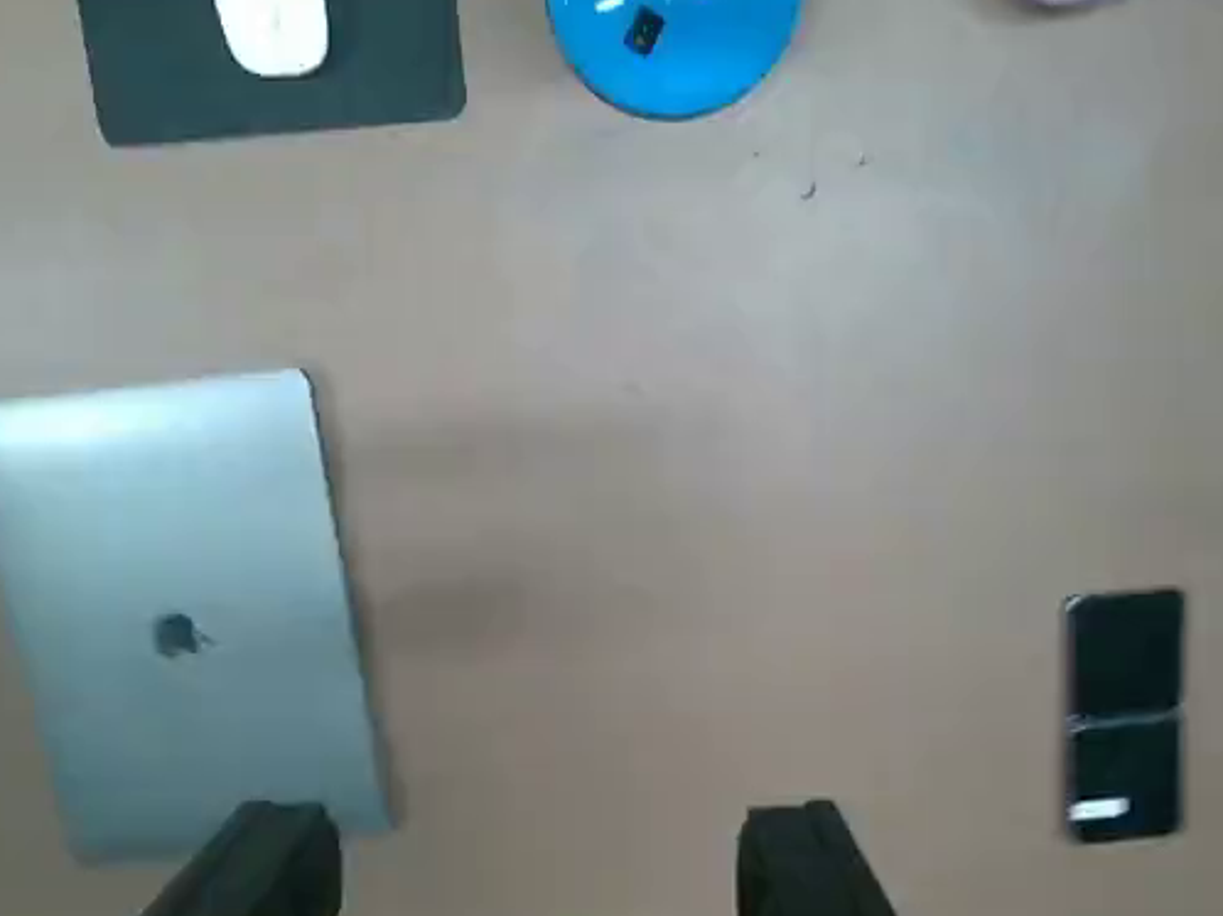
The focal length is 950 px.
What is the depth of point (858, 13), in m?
0.519
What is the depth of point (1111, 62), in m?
0.523
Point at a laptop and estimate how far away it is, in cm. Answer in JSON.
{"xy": [160, 514], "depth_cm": 57.6}
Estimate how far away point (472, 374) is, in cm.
56.1
